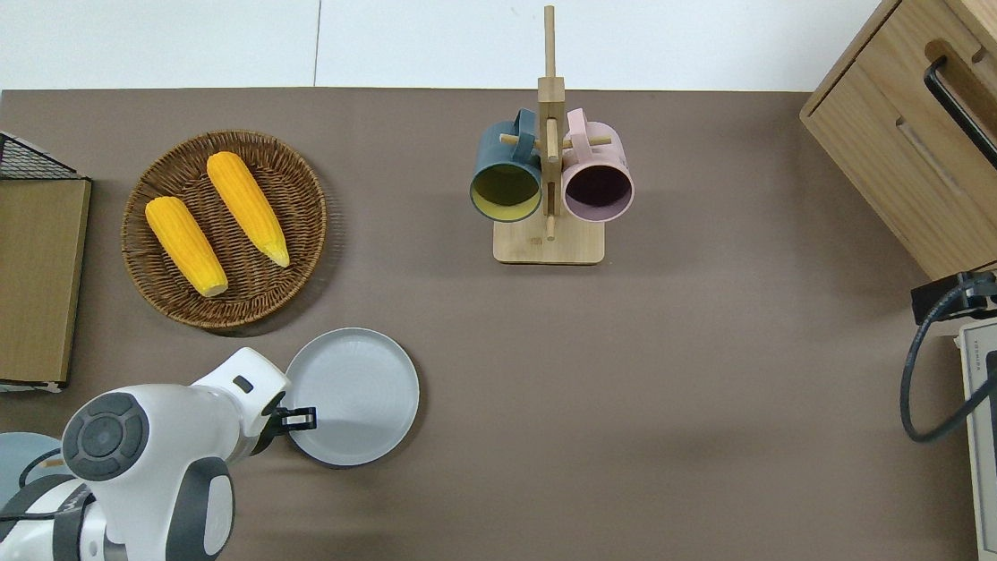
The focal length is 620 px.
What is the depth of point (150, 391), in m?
0.53
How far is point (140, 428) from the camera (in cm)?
49.6
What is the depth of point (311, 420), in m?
0.75
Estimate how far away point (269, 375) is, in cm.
65.1
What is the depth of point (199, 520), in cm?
53.2
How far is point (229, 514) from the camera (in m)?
0.58
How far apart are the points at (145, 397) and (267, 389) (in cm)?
13.7
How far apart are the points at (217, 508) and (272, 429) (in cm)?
15.6
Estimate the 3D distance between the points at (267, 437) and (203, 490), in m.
0.16
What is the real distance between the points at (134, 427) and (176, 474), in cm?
5.8
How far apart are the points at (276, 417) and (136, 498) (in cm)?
21.9
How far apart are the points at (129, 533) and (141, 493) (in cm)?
3.6
